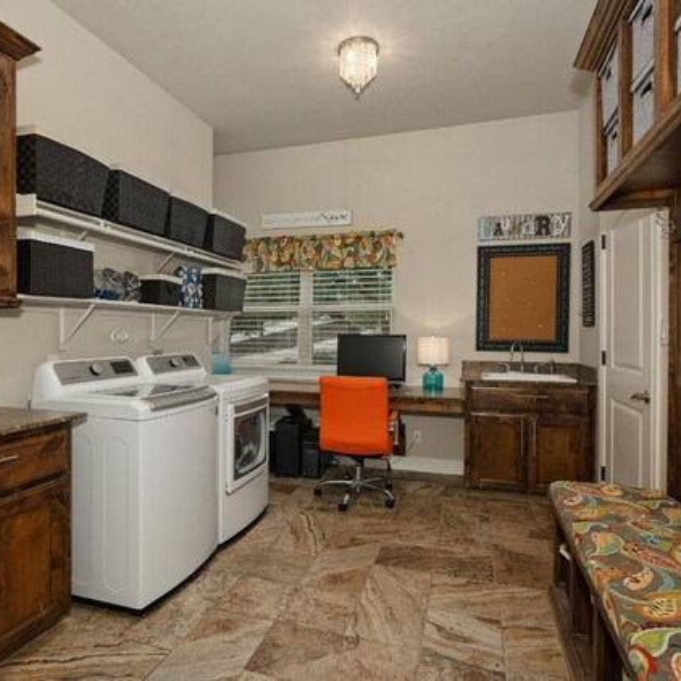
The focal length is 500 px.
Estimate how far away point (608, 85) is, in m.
1.996
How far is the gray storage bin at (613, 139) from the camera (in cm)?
201.0
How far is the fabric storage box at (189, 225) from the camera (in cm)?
322.5
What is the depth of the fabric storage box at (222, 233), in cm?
363.9
